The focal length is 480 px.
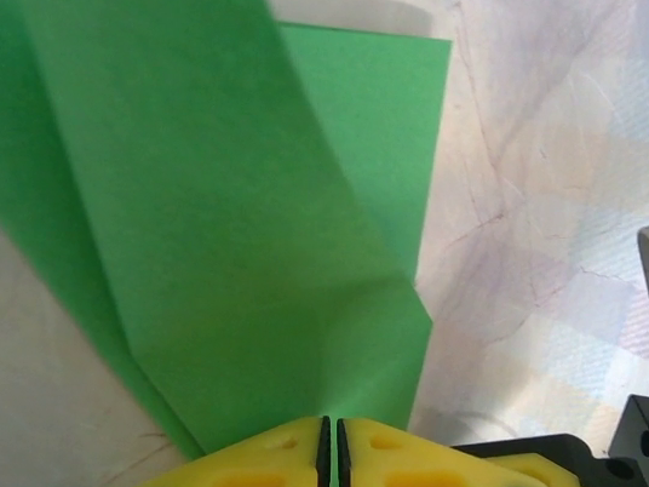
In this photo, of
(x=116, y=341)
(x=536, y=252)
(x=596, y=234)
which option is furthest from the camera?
(x=596, y=234)

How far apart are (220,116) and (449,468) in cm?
5.9

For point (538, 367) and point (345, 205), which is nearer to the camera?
point (345, 205)

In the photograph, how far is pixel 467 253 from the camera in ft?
0.407

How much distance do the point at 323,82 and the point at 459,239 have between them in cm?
6.1

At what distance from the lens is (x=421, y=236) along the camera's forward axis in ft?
0.350

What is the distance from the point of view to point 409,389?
12.0 centimetres

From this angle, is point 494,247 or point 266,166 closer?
point 266,166

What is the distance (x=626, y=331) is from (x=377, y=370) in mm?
256

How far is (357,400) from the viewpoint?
0.338 feet

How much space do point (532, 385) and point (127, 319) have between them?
0.595 ft

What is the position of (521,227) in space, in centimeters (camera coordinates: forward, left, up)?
(14.1, -5.9, 0.5)

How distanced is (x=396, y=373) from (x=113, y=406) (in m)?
0.064

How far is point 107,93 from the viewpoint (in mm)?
54

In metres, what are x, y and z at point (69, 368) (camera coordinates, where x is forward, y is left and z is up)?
(0.062, 0.034, -0.017)

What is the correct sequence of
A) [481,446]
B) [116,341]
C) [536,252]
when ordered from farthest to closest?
[536,252], [481,446], [116,341]

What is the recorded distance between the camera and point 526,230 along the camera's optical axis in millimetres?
143

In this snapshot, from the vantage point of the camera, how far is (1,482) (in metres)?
0.060

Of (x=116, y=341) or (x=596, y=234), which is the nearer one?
(x=116, y=341)

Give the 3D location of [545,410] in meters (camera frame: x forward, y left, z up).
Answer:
(0.221, -0.105, -0.079)

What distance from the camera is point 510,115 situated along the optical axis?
11.7cm

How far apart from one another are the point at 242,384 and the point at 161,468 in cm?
1.9

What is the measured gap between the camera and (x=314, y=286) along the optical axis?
0.084m
